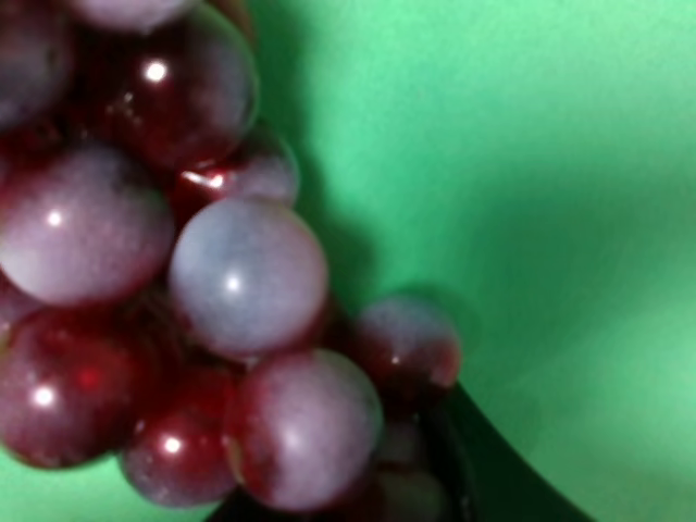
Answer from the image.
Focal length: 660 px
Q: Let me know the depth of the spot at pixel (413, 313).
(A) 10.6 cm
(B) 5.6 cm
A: A
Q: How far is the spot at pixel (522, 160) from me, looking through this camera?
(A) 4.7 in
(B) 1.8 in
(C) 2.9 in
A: A
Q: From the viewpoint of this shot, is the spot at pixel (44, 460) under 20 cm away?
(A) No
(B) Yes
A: B
